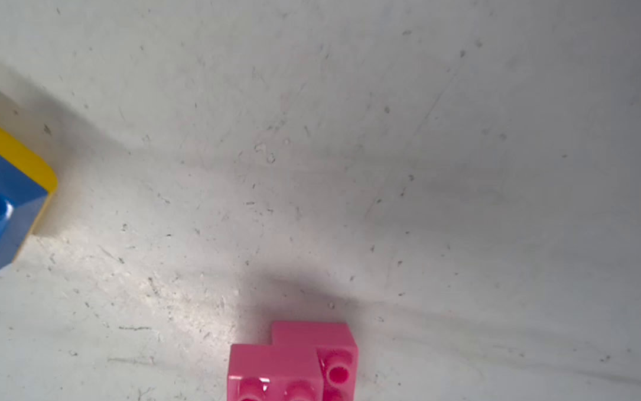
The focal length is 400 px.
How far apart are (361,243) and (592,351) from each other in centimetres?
10.6

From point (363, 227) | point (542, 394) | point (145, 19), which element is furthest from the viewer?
point (542, 394)

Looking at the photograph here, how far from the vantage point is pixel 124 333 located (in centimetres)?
15.2

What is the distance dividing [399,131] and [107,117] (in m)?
0.108

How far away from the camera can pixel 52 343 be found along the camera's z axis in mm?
148

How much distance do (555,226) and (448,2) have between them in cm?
8.7

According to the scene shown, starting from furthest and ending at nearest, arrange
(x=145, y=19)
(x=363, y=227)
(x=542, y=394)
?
(x=542, y=394) > (x=363, y=227) > (x=145, y=19)

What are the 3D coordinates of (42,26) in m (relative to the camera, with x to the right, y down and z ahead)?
(-0.099, -0.058, 0.129)

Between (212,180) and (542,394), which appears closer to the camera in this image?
(212,180)

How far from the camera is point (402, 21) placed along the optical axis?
0.496ft

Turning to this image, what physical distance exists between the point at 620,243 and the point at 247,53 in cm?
15.7

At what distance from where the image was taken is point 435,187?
16.4 centimetres

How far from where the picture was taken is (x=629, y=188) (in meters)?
0.176

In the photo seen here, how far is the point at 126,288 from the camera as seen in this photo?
0.149 m

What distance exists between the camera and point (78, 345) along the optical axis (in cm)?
15.0

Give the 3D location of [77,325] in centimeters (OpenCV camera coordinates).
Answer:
(-10.3, 4.9, 14.8)

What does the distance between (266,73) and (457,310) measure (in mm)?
116

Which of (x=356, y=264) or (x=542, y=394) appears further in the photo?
(x=542, y=394)

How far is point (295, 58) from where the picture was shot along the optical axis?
14.7 cm

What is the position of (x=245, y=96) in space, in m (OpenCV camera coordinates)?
(-0.028, -0.035, 0.146)

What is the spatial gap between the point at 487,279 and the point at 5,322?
20.1 cm

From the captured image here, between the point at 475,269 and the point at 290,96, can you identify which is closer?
the point at 290,96

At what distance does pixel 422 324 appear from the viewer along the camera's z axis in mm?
173
